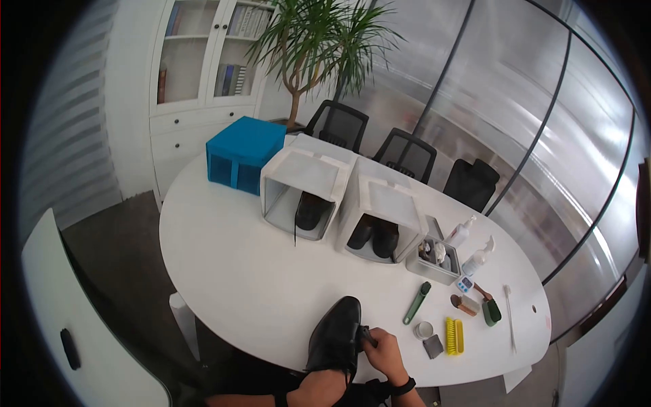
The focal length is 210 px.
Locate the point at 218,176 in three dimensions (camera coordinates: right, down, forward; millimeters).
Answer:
(-413, -121, 648)

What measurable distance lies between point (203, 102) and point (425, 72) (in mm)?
2155

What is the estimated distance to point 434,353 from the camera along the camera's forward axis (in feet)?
1.452

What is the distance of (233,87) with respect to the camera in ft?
3.736

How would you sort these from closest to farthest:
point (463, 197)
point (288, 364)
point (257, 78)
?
point (288, 364) < point (257, 78) < point (463, 197)

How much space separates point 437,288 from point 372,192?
420 mm

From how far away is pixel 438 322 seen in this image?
0.521 meters

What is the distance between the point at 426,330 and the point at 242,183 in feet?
2.465

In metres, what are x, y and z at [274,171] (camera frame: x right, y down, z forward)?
(-0.157, -0.102, 0.520)

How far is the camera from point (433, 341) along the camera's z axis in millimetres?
468

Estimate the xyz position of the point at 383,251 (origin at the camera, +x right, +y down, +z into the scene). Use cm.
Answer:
(16.7, 14.1, 68.9)

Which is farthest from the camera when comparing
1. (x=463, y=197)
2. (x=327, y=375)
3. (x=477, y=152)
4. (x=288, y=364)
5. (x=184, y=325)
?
(x=477, y=152)

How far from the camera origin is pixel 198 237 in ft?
1.683

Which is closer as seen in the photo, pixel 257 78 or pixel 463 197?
pixel 257 78

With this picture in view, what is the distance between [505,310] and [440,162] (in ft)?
5.028

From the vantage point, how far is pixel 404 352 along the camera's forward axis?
17.42 inches

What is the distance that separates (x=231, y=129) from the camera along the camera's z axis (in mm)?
715

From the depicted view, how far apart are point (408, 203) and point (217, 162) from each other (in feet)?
2.120

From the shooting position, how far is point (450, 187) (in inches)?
52.31

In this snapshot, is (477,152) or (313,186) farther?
(477,152)

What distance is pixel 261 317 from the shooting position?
0.403 m

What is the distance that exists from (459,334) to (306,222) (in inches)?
24.40

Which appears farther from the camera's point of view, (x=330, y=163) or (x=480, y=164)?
(x=480, y=164)
